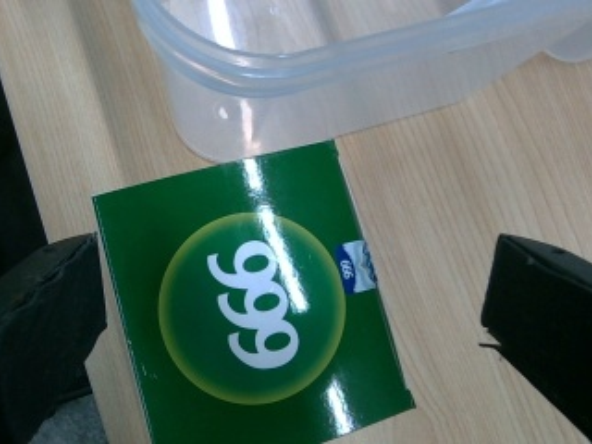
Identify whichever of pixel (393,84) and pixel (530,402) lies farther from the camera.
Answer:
pixel (530,402)
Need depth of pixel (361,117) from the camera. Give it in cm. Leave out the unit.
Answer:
19.6
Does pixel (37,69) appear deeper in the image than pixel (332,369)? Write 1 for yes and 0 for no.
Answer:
1
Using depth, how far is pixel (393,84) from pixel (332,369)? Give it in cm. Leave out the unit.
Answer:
11.3
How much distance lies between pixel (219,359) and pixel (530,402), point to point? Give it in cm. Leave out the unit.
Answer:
18.7
